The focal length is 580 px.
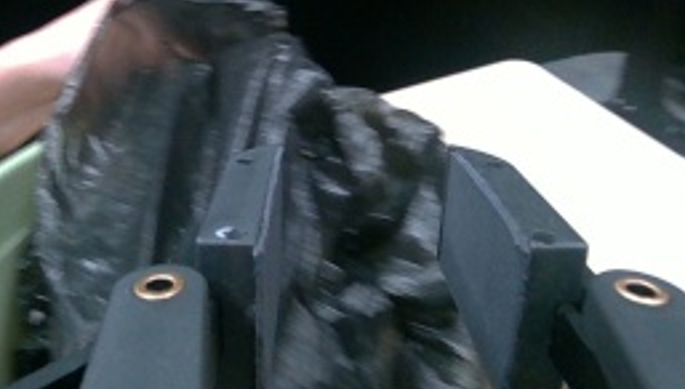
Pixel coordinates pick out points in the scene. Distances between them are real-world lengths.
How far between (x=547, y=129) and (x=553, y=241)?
1.740 feet

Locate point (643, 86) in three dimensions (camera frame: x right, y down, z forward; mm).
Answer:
(791, -287, 1555)

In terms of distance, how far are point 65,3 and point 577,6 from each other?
121.1cm

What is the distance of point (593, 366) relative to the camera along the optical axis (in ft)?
0.228

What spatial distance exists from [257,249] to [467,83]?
61.5 cm

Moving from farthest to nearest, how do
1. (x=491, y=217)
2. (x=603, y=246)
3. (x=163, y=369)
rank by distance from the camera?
1. (x=603, y=246)
2. (x=491, y=217)
3. (x=163, y=369)

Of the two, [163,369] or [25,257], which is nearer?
[163,369]

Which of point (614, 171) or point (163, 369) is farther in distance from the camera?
point (614, 171)

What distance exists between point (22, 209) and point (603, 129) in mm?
506

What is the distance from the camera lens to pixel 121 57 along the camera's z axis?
0.837 feet

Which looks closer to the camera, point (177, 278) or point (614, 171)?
point (177, 278)

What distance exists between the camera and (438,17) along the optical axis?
1.373 meters

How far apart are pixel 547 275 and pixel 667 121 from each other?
174.3 cm

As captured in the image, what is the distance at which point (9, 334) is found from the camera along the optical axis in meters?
0.249

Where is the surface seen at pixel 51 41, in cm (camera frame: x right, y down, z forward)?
(-17.6, -9.3, 33.4)

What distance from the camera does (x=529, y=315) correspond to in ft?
0.254

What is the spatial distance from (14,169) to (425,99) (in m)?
0.463

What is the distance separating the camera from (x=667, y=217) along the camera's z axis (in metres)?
0.470

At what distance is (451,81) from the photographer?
0.661 metres

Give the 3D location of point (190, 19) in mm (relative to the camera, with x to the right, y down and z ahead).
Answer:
(-76, -88, 281)

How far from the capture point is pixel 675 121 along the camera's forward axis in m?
1.582

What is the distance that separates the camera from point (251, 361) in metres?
0.077

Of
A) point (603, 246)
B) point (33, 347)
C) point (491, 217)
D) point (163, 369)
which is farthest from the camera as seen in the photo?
point (603, 246)
